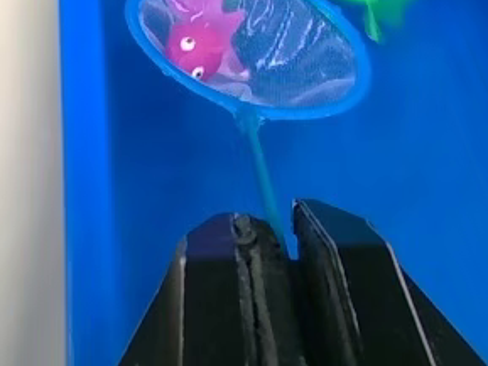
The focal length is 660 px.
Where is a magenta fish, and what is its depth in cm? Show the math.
Location: (201, 29)
Endpoints: (171, 27), (240, 23)
Apparent span = √((240 − 171)² + (27 − 23)²) = 69 px
True span ≈ 2.1 cm
Depth = focal length × true span ÷ apparent span = 660 × 2.1 ÷ 69 = 20.1 cm
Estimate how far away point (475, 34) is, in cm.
25.9
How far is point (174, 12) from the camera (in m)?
0.192
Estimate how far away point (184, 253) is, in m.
0.074
